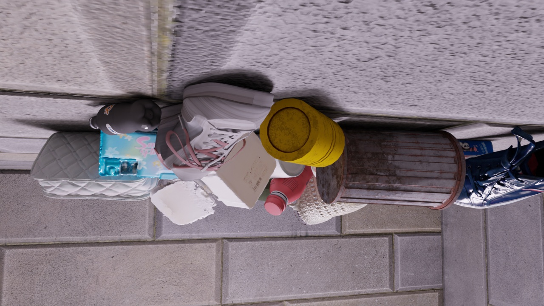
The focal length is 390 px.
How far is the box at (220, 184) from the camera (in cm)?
56.2
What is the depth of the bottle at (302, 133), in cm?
49.6
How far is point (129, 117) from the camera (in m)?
0.435
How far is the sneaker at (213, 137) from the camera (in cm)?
43.6
